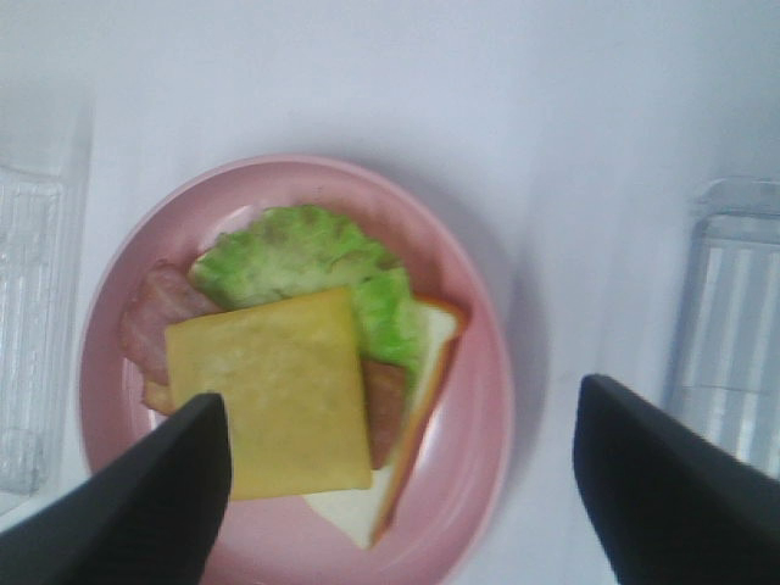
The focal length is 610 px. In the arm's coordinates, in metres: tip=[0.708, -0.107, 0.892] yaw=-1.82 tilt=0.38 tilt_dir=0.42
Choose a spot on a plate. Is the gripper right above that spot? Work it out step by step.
Plate: at (274, 541)
Going straight down, the gripper lands at: (458, 327)
Gap right in the picture ≈ -0.087 m
Gap up in the picture ≈ -0.109 m
Picture right, in the arm's axes = (cos(yaw), sin(yaw)) = (cos(-1.82), sin(-1.82)) = (-0.247, -0.969)
Picture up, in the arm's axes = (-sin(yaw), cos(yaw)) = (0.969, -0.247)
Move = gap right × picture right + gap up × picture up = -0.087 × (-0.247, -0.969) + (-0.109) × (0.969, -0.247) = (-0.084, 0.111) m
Goal = tip + move = (0.708, -0.107) + (-0.084, 0.111) = (0.624, 0.004) m
Length of the move = √((-0.084)² + 0.111²) = 0.139 m
Lined up (within 0.02 m)? 0.139 ≥ 0.02, so no
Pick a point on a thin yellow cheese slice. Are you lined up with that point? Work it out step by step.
Thin yellow cheese slice: at (280, 360)
Going straight down, the gripper lands at: (458, 327)
Gap right in the picture ≈ -0.073 m
Gap up in the picture ≈ -0.016 m
Picture right, in the arm's axes = (cos(yaw), sin(yaw)) = (cos(-1.82), sin(-1.82)) = (-0.247, -0.969)
Picture up, in the arm's axes = (-sin(yaw), cos(yaw)) = (0.969, -0.247)
Move = gap right × picture right + gap up × picture up = -0.073 × (-0.247, -0.969) + (-0.016) × (0.969, -0.247) = (0.003, 0.075) m
Goal = tip + move = (0.708, -0.107) + (0.003, 0.075) = (0.711, -0.032) m
Length of the move = √(0.003² + 0.075²) = 0.075 m
Lined up (within 0.02 m)? 0.075 ≥ 0.02, so no
